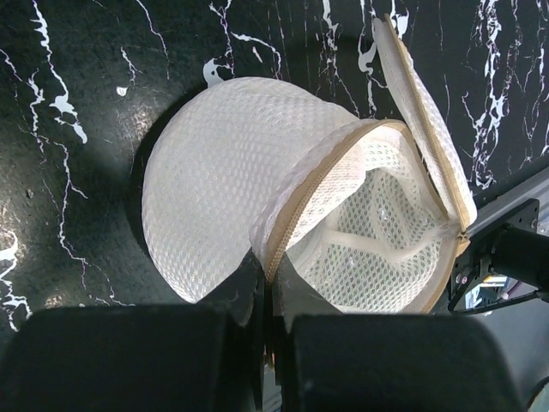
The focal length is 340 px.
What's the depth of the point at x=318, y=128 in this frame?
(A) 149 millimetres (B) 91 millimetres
A
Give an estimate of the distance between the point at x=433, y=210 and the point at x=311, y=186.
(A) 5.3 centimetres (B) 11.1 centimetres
B
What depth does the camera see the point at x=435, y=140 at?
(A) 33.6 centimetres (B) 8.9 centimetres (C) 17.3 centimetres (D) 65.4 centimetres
C
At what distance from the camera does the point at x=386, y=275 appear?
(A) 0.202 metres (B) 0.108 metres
A
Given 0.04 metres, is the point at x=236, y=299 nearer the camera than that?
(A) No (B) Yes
A
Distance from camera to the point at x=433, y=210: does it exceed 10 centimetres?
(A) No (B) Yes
B
